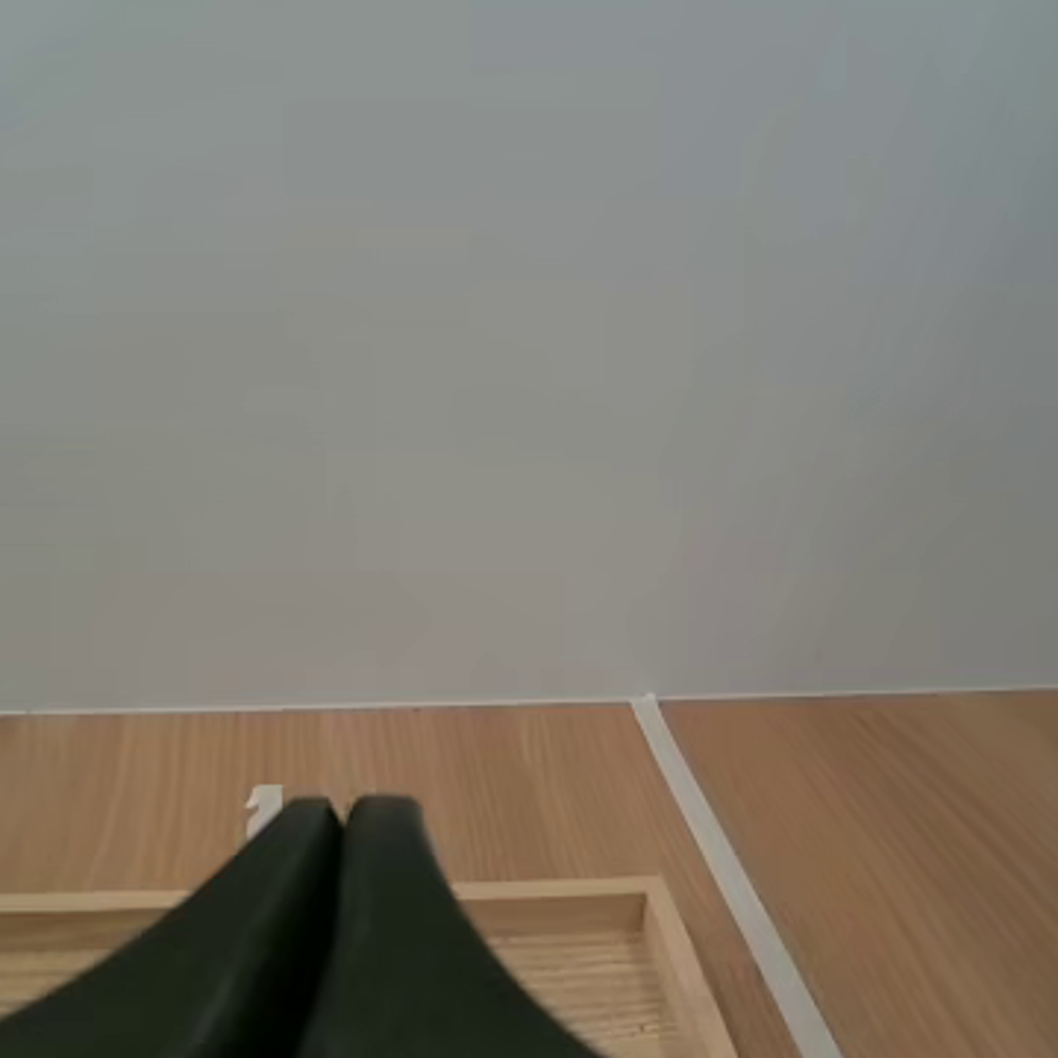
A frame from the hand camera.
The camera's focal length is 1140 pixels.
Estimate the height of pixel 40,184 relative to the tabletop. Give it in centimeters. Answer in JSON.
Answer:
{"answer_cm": 21.3}
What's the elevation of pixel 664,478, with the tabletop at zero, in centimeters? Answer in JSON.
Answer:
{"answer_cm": 10.6}
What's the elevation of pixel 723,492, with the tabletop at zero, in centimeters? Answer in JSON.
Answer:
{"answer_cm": 10.0}
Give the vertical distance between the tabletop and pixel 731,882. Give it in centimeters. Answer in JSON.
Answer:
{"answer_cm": 0.0}
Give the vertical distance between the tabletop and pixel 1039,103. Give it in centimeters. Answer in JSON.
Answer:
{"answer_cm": 25.9}
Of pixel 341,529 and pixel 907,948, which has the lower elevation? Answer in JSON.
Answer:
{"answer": "pixel 907,948"}
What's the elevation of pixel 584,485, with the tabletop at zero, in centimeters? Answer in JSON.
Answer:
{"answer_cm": 10.2}
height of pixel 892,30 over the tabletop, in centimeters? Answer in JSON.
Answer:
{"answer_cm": 28.0}
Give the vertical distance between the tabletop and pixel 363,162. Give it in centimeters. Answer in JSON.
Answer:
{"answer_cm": 22.5}
